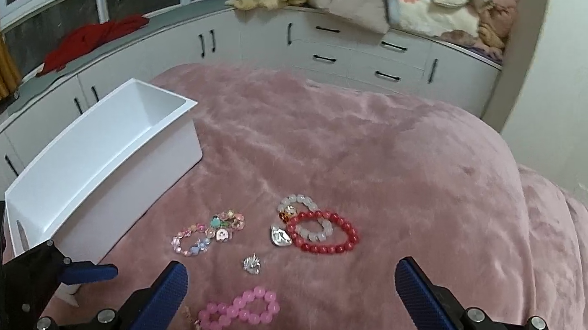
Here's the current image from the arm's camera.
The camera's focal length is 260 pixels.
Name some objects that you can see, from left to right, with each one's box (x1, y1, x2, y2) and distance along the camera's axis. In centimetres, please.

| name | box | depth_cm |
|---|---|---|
| white plastic box | [5, 79, 202, 263] | 19.8 |
| colorful bead bracelet | [171, 210, 245, 256] | 28.3 |
| silver charm | [215, 228, 231, 242] | 27.9 |
| silver charm | [243, 253, 261, 275] | 25.7 |
| silver charm | [271, 225, 293, 247] | 28.0 |
| white bead bracelet | [277, 194, 333, 242] | 30.3 |
| red bead bracelet | [286, 210, 360, 254] | 26.6 |

